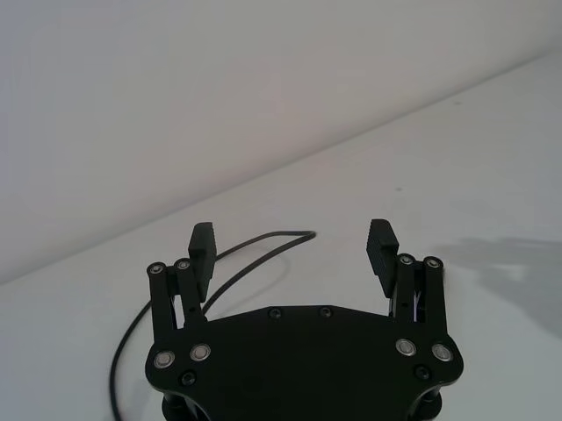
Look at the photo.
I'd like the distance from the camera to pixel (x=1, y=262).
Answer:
468 mm
